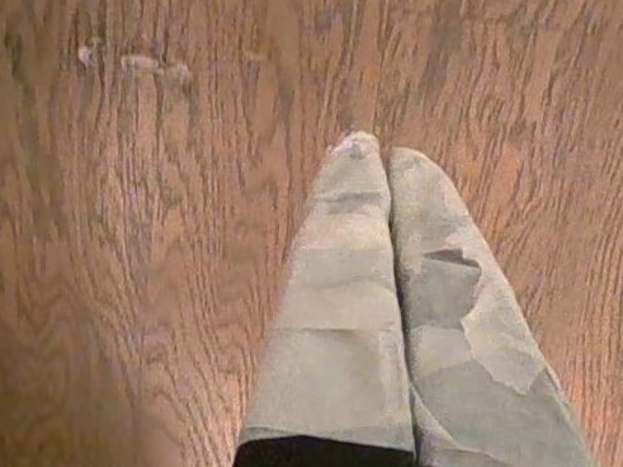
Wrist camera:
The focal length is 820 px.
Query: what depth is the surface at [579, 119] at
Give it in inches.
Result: approximately 20.6 inches
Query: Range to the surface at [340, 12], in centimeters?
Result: approximately 50.2 centimeters
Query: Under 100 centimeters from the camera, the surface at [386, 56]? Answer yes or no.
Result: yes
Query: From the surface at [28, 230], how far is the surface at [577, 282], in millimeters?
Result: approximately 366 millimeters
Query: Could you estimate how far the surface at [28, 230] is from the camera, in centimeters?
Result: approximately 53.2 centimeters
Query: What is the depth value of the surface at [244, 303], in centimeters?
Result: approximately 54.9 centimeters
